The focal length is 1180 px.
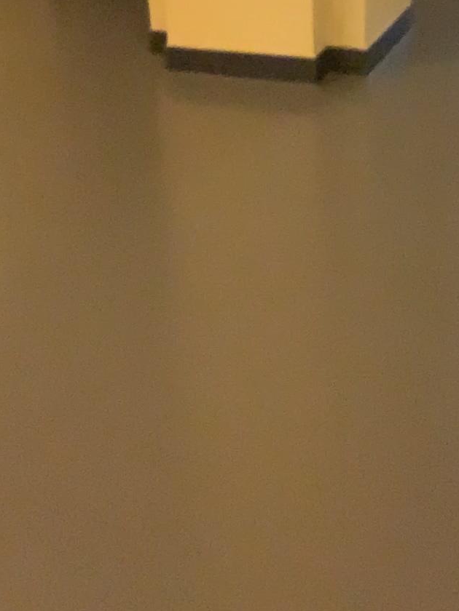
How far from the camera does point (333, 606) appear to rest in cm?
187

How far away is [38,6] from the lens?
4.72 meters

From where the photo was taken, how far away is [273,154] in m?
3.33

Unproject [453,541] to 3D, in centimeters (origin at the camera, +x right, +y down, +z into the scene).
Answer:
(36, 38, 197)

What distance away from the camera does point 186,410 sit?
233 centimetres

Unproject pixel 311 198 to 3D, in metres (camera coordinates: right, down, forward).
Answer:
(0.21, -0.28, 3.08)

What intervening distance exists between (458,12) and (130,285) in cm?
218

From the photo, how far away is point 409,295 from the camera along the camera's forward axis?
264cm

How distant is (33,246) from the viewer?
2.95m

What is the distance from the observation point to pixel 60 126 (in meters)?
3.61

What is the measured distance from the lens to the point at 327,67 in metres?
3.83

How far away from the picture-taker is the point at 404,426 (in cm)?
224

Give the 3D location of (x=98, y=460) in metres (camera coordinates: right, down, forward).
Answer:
(-0.24, 0.27, 2.21)

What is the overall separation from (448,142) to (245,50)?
2.88 feet
